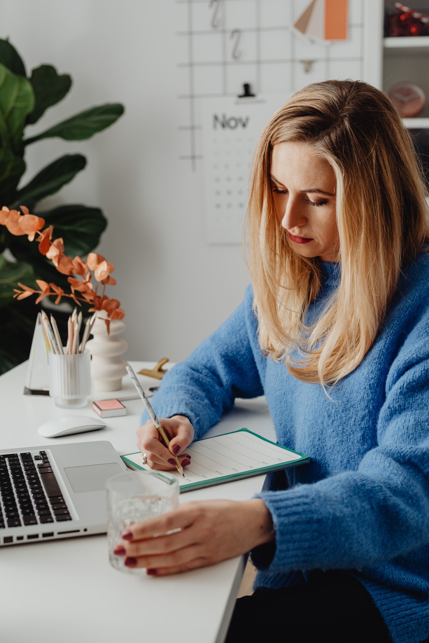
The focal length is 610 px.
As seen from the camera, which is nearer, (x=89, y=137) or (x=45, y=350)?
(x=45, y=350)

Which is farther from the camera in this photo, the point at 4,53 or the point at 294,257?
the point at 4,53

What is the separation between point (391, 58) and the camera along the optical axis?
6.96ft

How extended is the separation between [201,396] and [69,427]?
0.82 ft

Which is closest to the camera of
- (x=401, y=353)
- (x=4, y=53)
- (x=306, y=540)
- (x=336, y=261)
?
(x=306, y=540)

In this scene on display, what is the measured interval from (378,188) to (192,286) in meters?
1.58

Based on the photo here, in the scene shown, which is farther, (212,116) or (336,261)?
(212,116)

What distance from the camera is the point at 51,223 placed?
2.23 m

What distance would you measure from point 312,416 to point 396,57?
5.34 ft

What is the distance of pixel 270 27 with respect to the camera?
2.23 meters

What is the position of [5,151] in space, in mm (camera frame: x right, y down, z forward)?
(-715, -580, 2068)

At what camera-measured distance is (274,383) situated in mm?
1120

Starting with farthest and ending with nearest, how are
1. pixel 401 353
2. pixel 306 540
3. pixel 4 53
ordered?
pixel 4 53 → pixel 401 353 → pixel 306 540

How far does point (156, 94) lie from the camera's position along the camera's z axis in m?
2.35

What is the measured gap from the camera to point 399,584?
857mm

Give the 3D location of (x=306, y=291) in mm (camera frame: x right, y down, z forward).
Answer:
(171, -56, 1122)

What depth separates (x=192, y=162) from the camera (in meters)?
2.38

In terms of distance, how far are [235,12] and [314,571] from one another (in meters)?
2.01

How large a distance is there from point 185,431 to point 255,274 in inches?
12.9

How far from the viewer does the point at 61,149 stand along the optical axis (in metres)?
2.44

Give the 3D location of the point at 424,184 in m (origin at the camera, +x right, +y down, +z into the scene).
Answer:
(0.36, -0.23, 1.02)

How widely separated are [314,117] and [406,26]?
4.64 ft

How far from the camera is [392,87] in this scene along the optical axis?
7.02 feet
